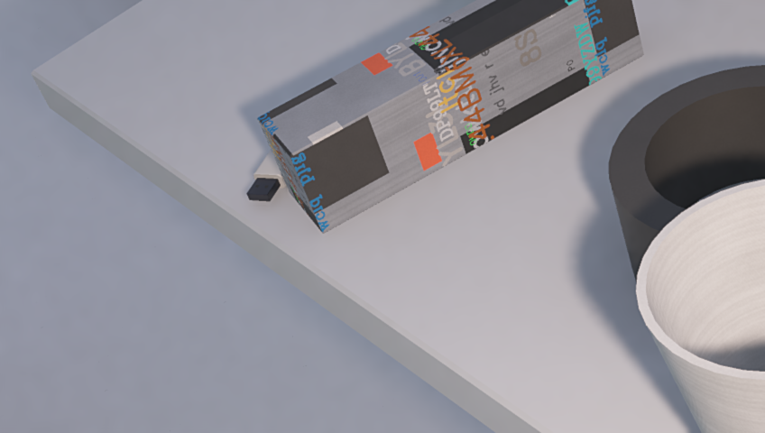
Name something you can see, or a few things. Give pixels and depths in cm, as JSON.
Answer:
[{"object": "box", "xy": [441, 97], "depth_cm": 65.5}]

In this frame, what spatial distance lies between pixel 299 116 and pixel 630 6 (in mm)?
163

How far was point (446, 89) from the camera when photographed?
2.146ft

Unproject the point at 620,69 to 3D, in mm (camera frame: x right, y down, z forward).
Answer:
(113, -70, 693)

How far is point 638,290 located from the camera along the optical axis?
1.503 feet

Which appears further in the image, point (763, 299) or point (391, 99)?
point (391, 99)

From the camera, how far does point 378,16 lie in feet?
2.606

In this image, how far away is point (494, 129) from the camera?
26.66 inches

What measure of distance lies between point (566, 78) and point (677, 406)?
204mm

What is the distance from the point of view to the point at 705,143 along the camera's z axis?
59.3 cm

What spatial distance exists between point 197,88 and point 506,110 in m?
0.199

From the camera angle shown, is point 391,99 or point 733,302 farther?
point 391,99

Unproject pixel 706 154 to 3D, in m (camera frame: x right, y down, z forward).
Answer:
(0.133, -0.025, 0.596)

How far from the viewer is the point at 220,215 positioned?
716 millimetres

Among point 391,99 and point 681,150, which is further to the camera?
point 391,99

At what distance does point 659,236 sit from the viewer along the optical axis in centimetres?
47.4

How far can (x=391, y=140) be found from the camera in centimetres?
65.5

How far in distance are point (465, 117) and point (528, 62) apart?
3.8cm
